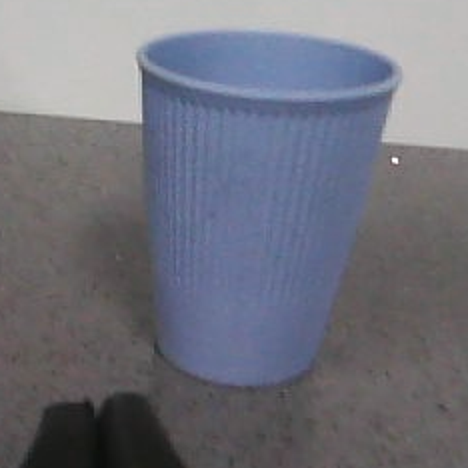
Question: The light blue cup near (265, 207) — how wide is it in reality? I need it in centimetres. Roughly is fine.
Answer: My estimate is 7 cm.

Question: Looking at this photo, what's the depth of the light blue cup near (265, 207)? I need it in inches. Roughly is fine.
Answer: I'd say 11 in.

